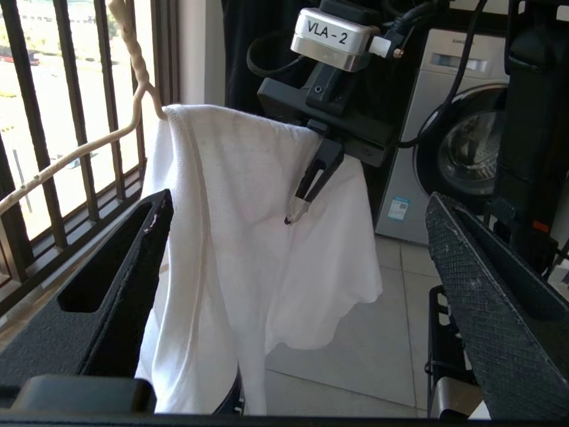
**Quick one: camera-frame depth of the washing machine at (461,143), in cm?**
Somewhere near 155.7 centimeters.

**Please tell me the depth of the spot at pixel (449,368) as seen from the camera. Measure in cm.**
Roughly 55.8 centimeters from the viewpoint.

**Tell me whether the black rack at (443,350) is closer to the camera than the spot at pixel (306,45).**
No.

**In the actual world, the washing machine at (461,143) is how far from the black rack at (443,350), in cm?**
Approximately 117.4 centimeters.

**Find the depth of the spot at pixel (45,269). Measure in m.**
The depth is 0.844 meters.

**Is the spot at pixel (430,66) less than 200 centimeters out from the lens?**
Yes.

